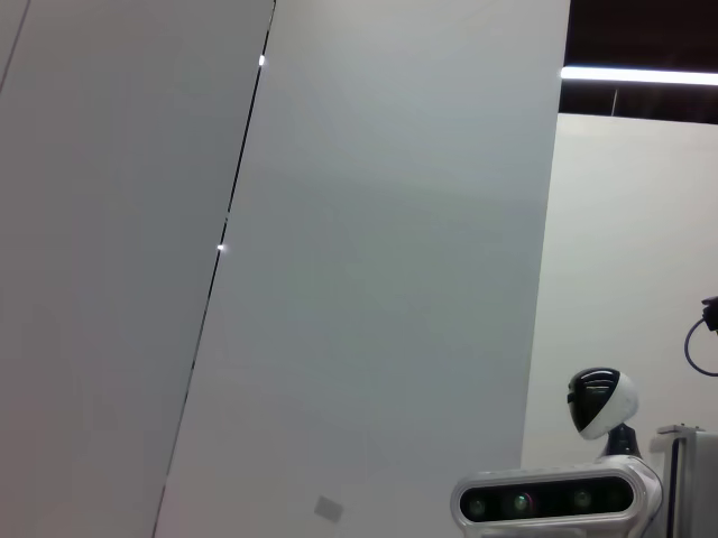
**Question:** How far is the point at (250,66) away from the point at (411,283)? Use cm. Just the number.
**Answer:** 36.2

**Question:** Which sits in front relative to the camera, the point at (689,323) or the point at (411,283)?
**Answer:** point at (411,283)

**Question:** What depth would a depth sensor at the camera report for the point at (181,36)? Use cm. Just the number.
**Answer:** 73.5

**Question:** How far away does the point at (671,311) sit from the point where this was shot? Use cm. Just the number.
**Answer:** 285.4

